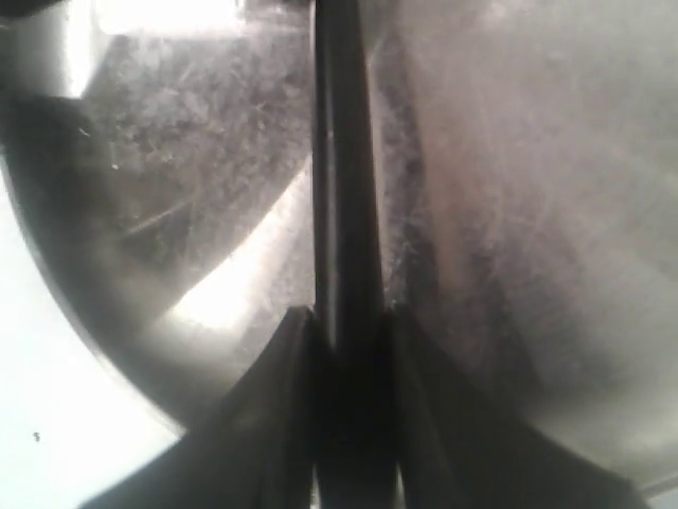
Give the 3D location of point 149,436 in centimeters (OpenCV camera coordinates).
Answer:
(-5.9, 6.5, 16.6)

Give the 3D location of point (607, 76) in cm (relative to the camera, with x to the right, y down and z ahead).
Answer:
(6.7, -3.8, 13.0)

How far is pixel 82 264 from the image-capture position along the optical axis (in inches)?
6.60

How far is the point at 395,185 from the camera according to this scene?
0.143 metres

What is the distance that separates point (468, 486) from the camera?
61 millimetres

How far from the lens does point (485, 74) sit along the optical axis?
0.138 metres

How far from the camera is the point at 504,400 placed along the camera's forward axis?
13.0 centimetres

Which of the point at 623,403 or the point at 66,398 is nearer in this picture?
the point at 623,403

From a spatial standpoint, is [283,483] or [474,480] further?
[283,483]

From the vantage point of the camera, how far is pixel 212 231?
15.6cm

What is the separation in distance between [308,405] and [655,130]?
103mm

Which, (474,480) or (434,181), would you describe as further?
(434,181)

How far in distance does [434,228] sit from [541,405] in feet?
0.165

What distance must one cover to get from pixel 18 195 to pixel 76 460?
90 mm

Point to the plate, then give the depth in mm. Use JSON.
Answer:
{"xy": [509, 212], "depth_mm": 134}

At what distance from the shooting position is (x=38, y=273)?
0.183 meters

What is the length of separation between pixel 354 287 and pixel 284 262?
4.7 cm

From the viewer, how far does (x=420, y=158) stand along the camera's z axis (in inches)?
5.57
